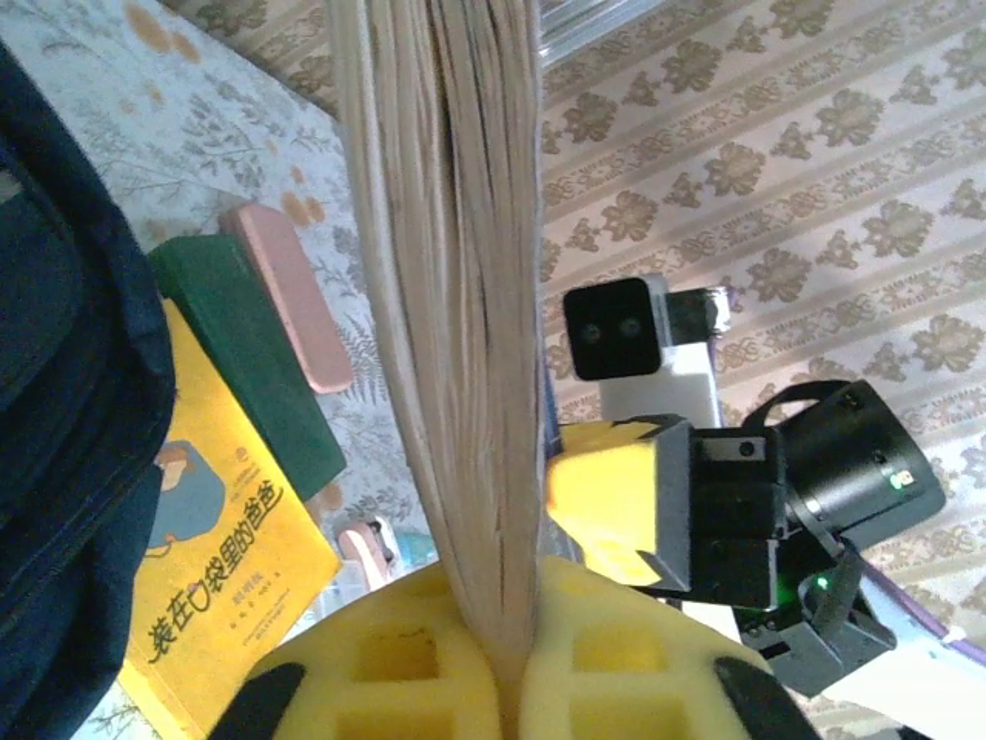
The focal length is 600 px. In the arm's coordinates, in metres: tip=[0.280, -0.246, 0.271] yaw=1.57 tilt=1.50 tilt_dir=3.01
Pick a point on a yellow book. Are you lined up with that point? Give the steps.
Yellow book: pixel (216, 571)
Spot straight below the gripper: left of the image
Error right in the image ≈ 0.097 m
Error up in the image ≈ 0.154 m
Image right, in the arm's axes = (cos(yaw), sin(yaw)) = (cos(1.57), sin(1.57)) = (0.001, 1.000)
Image up, in the arm's axes = (-sin(yaw), cos(yaw)) = (-1.000, 0.001)
Move = error right × image right + error up × image up = 0.097 × (0.001, 1.000) + 0.154 × (-1.000, 0.001) = (-0.154, 0.097) m
New position = tip + move = (0.280, -0.246) + (-0.154, 0.097) = (0.126, -0.149) m
Length of the move = √((-0.154)² + 0.097²) = 0.182 m
Lined up (within 0.02 m)? 0.182 ≥ 0.02, so no
